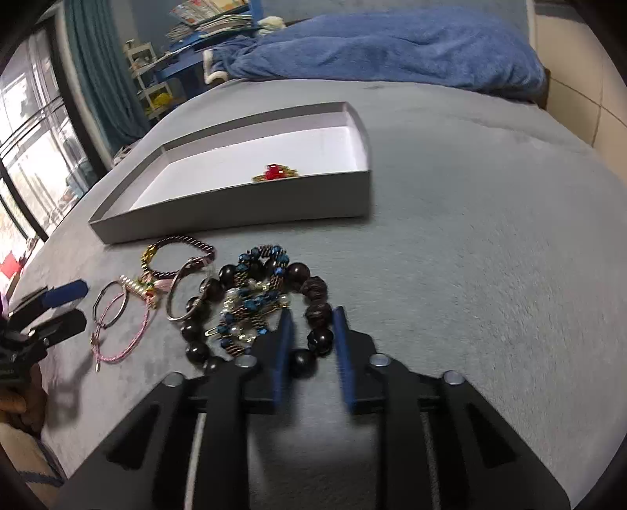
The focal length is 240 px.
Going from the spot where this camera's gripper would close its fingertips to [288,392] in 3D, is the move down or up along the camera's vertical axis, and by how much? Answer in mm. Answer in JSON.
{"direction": "down", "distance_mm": 26}

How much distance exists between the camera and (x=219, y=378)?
0.218 ft

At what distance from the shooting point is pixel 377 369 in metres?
0.071

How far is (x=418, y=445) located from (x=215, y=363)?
0.096m

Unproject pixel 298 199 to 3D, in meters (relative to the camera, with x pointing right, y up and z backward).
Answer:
(-0.009, 0.038, -0.156)

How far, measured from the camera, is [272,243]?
0.542ft

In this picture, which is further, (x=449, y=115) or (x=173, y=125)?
(x=173, y=125)

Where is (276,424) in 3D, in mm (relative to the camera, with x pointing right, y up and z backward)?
(-16, -75, -89)

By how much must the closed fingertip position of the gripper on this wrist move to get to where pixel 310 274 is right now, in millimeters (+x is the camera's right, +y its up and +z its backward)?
(-1, 27, -7)

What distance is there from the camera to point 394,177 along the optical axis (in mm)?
199

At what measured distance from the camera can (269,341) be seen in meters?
0.091

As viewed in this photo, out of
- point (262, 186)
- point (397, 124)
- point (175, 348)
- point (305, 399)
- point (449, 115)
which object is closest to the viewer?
point (305, 399)

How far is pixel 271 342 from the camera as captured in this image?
9.1 centimetres

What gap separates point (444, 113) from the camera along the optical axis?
0.327 m

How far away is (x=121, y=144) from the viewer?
4.409 ft

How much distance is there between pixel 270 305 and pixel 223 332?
0.029 m

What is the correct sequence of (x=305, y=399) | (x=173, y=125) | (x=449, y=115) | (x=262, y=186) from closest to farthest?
(x=305, y=399)
(x=262, y=186)
(x=449, y=115)
(x=173, y=125)

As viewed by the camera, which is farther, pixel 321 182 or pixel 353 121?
pixel 353 121

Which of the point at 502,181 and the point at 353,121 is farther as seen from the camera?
the point at 353,121

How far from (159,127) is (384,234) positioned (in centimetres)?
72.9

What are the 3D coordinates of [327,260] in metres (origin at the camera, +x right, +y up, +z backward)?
(0.010, -0.002, -0.148)

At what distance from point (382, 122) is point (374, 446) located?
0.364 meters

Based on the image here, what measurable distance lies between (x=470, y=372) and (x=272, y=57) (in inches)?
43.36

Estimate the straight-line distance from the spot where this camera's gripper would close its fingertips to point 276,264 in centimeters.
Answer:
3.9

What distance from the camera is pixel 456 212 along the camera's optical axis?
159 millimetres

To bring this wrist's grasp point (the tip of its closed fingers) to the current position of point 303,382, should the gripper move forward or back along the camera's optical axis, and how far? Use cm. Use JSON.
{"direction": "back", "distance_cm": 2.8}

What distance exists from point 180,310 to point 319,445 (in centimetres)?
11.6
